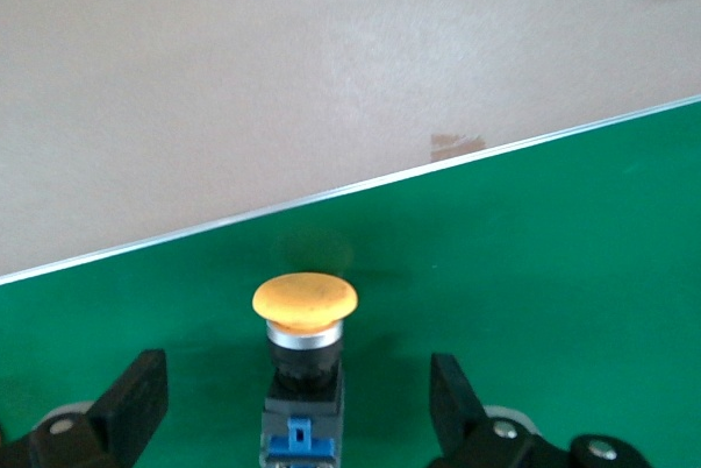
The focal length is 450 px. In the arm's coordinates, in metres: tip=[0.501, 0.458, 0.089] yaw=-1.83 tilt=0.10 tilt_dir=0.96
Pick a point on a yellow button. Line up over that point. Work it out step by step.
Yellow button: pixel (306, 305)
Spot straight below the gripper: (302, 364)
Offset right in the picture ≈ 0.002 m
Offset up in the picture ≈ 0.022 m
Picture right, in the arm's axes = (cos(yaw), sin(yaw)) = (cos(-1.83), sin(-1.83)) = (-0.256, -0.967)
Picture up, in the arm's axes = (-sin(yaw), cos(yaw)) = (0.967, -0.256)
Move = offset right × picture right + offset up × picture up = 0.002 × (-0.256, -0.967) + 0.022 × (0.967, -0.256) = (0.021, -0.008) m
Goal = tip + move = (0.501, 0.458) + (0.021, -0.008) = (0.522, 0.450) m
Length of the move = √(0.021² + (-0.008)²) = 0.022 m
Lined up already (within 0.02 m)? 0.022 ≥ 0.02, so no
